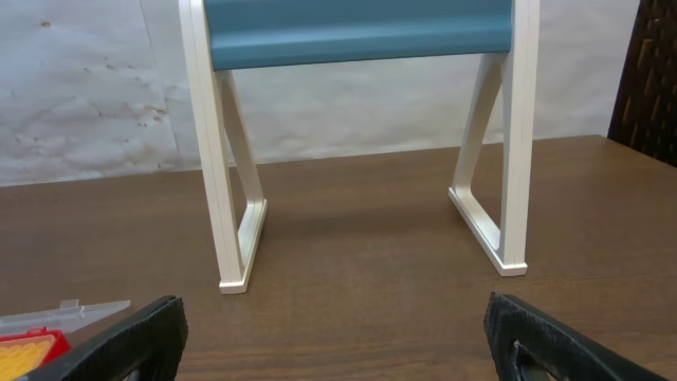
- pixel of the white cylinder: No white cylinder in view
